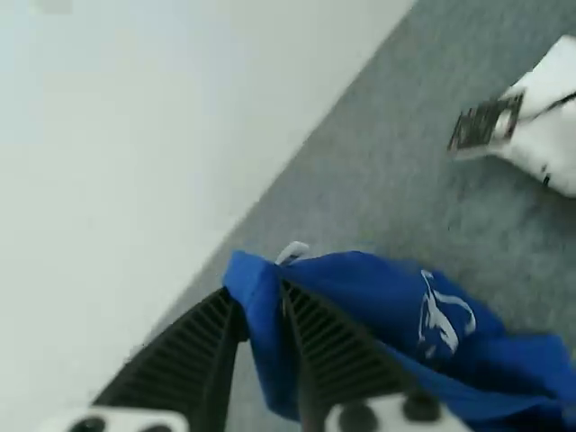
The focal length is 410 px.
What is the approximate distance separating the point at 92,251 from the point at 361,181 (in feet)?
1.140

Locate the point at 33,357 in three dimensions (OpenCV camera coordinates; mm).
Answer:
(-312, 174, 502)

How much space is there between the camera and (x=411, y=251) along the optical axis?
43.3 centimetres

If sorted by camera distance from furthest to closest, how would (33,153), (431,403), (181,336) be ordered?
(33,153), (181,336), (431,403)

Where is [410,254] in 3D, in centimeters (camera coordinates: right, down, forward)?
(13.2, 3.9, 43.1)

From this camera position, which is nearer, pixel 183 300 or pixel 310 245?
pixel 310 245

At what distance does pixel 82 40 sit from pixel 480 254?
0.456m

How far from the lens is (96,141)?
0.463 m

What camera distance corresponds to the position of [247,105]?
565 millimetres

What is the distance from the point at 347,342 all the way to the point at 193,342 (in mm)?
38

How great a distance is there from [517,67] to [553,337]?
33.5 cm

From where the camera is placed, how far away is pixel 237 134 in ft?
1.868

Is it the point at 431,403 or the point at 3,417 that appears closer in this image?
the point at 431,403

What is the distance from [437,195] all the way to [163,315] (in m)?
0.400

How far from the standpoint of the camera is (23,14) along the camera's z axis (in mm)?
385

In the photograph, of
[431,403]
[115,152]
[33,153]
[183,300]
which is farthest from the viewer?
[183,300]

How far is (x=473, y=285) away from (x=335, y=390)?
1.124 ft

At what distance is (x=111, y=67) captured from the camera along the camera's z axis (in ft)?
1.470

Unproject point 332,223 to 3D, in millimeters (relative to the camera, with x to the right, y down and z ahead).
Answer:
(58, 8, 508)

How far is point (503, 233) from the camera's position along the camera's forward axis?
1.296ft

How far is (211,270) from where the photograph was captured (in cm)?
57.4

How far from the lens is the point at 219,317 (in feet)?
0.363

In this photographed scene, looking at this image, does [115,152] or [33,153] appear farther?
[115,152]
